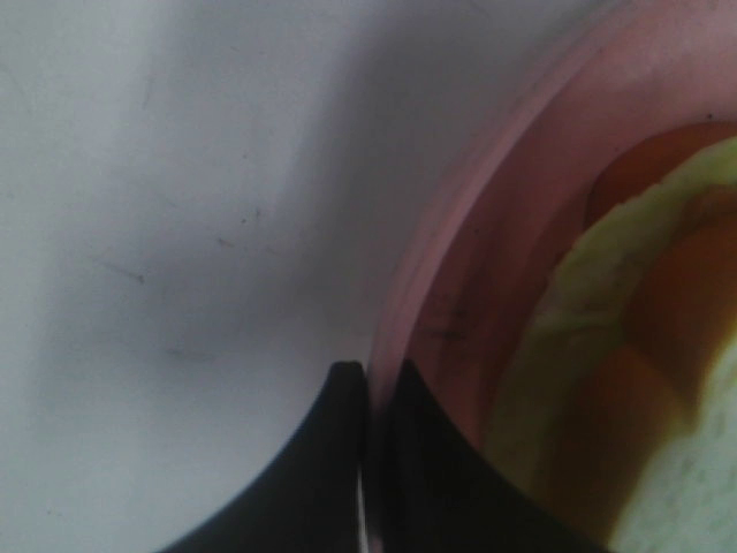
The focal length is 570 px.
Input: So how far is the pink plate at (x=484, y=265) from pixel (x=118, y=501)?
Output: roughly 112 mm
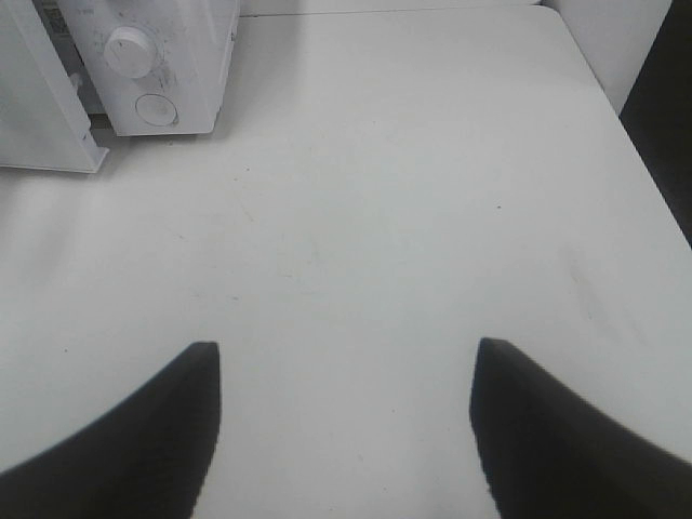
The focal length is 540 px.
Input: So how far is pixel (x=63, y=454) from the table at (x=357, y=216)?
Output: roughly 404 mm
